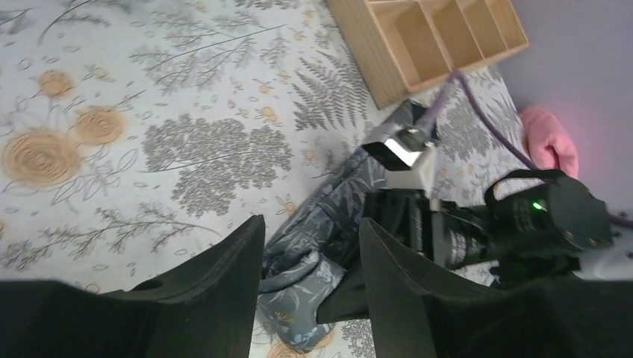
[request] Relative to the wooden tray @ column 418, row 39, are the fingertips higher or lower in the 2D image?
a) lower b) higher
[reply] a) lower
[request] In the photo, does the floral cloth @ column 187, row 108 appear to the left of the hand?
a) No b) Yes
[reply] b) Yes
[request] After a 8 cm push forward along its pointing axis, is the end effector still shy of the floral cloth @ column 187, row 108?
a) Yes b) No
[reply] a) Yes
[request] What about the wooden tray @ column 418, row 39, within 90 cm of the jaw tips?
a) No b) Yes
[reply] b) Yes
